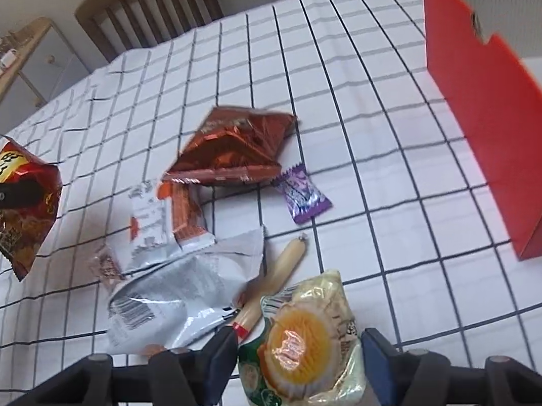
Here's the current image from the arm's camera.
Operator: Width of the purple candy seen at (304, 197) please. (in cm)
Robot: Approx. 2.4 centimeters
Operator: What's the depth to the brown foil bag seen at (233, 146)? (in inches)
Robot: Approx. 9.9 inches
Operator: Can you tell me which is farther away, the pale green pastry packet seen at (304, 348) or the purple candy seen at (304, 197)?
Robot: The purple candy
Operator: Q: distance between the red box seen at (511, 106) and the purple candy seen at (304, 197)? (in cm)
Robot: Approx. 15.3 centimeters
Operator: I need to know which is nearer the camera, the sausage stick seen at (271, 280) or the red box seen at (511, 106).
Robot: The red box
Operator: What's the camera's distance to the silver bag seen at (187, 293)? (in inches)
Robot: Approx. 9.5 inches
